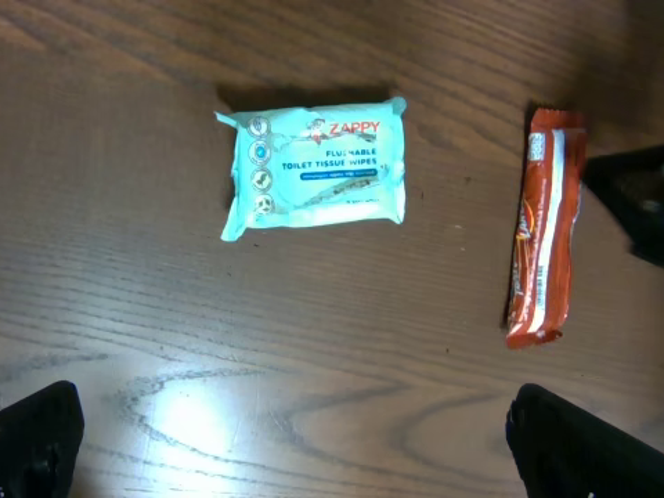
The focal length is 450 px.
From the viewpoint of this photo, the point at (556, 107) is 14.0 in away.
Ranking the point at (451, 397) and the point at (68, 133) by depth, the farther comes out as the point at (451, 397).
Along the optical axis, the point at (455, 419) is offset behind the point at (31, 187) by 4.8 in.
The point at (533, 35) sits 13.3 in from the camera.
